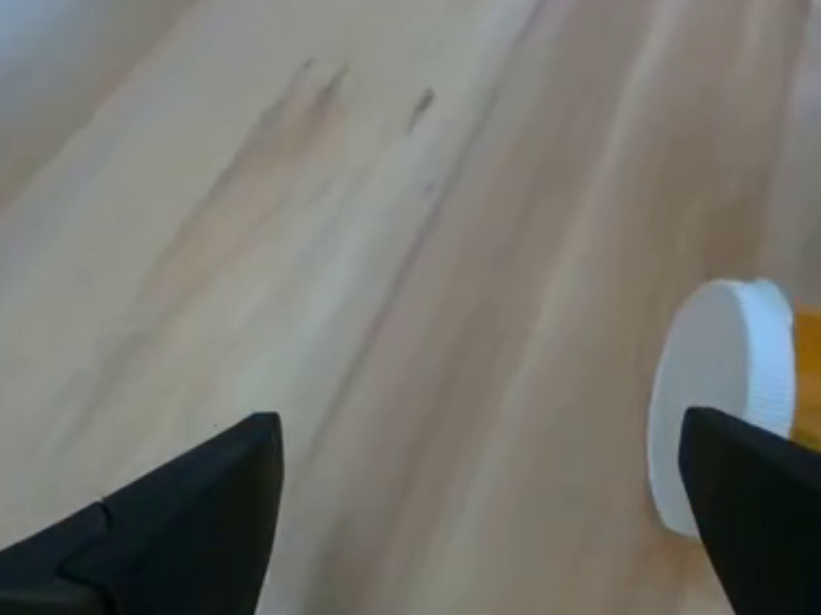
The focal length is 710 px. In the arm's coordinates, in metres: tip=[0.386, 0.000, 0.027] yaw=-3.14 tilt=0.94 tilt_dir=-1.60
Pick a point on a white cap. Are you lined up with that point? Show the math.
White cap: at (727, 349)
Going straight down, the gripper lands at: (461, 515)
Offset right in the image ~ 0.041 m
Offset up in the image ~ 0.017 m
Image right, in the arm's axes = (cos(yaw), sin(yaw)) = (cos(-3.14), sin(-3.14)) = (-1.000, -0.002)
Image up, in the arm's axes = (-sin(yaw), cos(yaw)) = (0.002, -1.000)
Move = offset right * image right + offset up * image up = 0.041 * (-1.000, -0.002) + 0.017 * (0.002, -1.000) = (-0.041, -0.017) m
Target = tip + move = (0.386, 0.000) + (-0.041, -0.017) = (0.345, -0.017) m
Length of the move = sqrt((-0.041)**2 + (-0.017)**2) = 0.044 m
Lined up (within 0.02 m)? 0.044 >= 0.02, so no
